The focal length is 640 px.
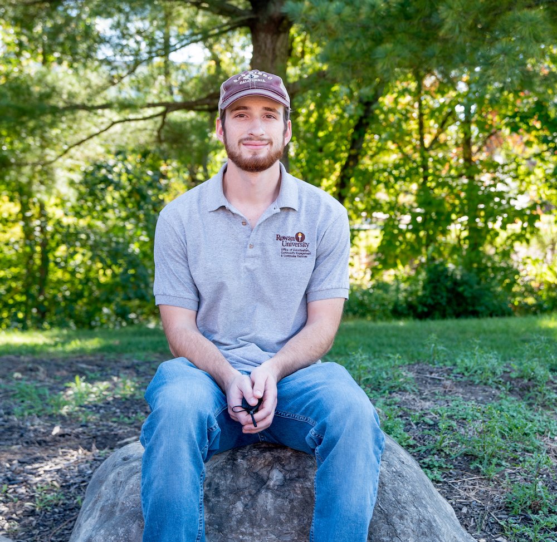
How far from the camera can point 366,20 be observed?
4711 millimetres

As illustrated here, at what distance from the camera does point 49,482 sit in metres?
3.16

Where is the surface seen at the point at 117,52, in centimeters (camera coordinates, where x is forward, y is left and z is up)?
(727, 184, 251)

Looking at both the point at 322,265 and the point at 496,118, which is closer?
the point at 322,265

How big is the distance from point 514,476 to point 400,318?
5765 millimetres

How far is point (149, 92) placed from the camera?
7930 mm

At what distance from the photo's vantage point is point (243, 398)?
86.7 inches

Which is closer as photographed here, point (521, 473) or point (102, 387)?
point (521, 473)

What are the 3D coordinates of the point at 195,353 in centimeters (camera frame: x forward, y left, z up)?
(241, 32, -31)

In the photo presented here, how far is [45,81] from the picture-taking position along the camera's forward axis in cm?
705

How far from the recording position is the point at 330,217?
2.68 meters

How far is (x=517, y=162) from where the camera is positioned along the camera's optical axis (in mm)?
8953

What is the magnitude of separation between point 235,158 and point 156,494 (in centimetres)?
140

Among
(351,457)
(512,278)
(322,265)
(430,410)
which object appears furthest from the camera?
(512,278)

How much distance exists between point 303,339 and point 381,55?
290 centimetres

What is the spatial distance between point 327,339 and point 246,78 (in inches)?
44.0

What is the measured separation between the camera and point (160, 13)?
7.24m

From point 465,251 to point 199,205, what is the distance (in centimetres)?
726

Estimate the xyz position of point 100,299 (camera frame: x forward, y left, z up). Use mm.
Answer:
(9305, 2605, -412)

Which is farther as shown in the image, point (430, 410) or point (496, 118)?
point (496, 118)

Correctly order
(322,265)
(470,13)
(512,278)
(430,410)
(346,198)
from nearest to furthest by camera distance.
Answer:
1. (322,265)
2. (430,410)
3. (470,13)
4. (512,278)
5. (346,198)

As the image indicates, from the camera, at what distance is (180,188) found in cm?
1162

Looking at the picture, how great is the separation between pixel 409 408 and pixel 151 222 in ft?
21.4
